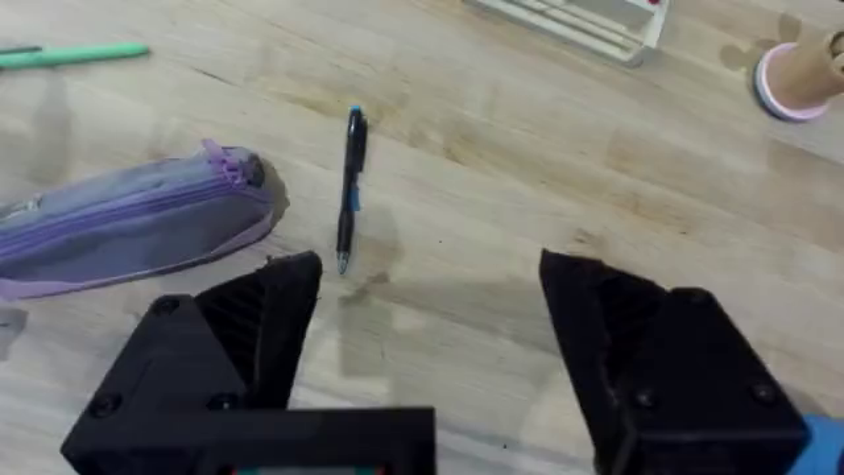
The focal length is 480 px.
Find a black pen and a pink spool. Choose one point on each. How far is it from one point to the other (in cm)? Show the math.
Black pen: pixel (350, 186), depth ≈ 41.9 cm
Pink spool: pixel (791, 77), depth ≈ 45.7 cm
Gap in the image plane ≈ 42.7 cm
Depth gap = 45.7 - 41.9 = 3.8 cm
Distance = √(gap in the image plane² + depth gap²) = √(42.7² + 3.8²) = 42.9 cm
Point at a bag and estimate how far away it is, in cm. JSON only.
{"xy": [133, 224], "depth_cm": 31.3}
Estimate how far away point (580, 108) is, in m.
0.46
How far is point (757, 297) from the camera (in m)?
0.46
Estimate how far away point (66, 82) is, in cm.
40.6
